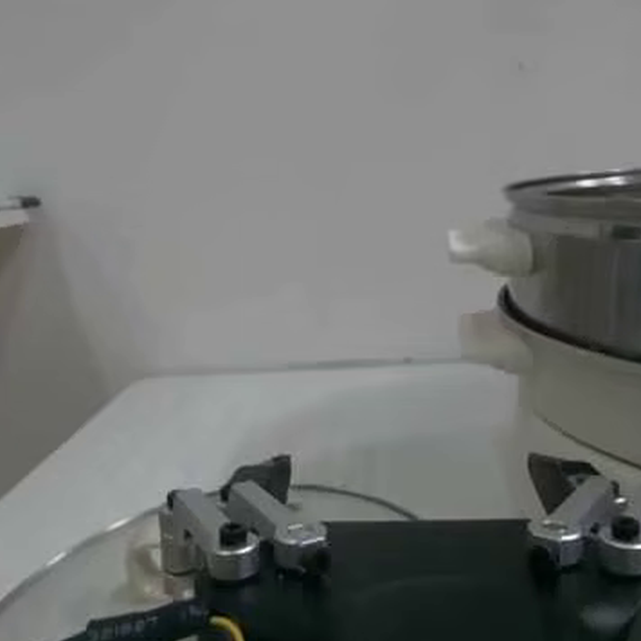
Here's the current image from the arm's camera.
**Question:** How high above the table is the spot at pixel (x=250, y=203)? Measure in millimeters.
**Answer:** 196

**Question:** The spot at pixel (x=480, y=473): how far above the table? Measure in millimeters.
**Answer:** 0

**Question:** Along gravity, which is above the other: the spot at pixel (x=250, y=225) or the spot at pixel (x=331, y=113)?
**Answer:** spot at pixel (x=331, y=113)

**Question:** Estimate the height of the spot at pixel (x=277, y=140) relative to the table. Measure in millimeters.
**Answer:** 262

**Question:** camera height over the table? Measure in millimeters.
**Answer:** 252

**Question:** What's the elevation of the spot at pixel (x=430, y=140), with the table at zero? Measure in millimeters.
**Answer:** 252

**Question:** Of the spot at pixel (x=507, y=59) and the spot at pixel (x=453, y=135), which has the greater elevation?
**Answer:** spot at pixel (x=507, y=59)

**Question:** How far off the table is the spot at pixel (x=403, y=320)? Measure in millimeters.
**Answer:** 51

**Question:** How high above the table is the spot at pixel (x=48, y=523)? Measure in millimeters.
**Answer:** 0

